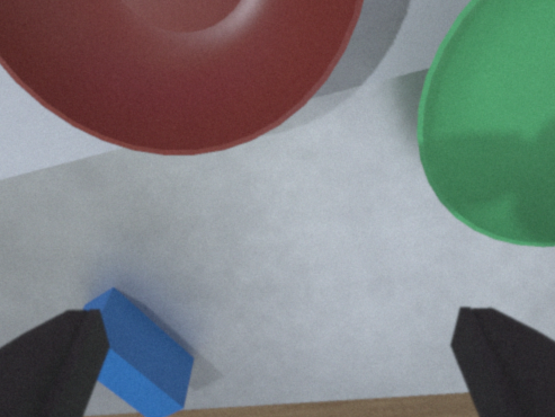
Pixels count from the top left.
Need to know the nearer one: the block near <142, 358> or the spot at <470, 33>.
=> The spot at <470, 33> sits closer.
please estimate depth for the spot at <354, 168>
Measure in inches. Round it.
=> Close to 12 in.
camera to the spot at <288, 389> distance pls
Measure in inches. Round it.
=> That's 17 in.
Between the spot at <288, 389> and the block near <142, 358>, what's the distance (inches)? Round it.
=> roughly 5 in
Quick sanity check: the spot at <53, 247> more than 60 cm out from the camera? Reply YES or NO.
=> NO.
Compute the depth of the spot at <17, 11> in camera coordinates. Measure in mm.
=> The camera is 232 mm from the spot at <17, 11>.
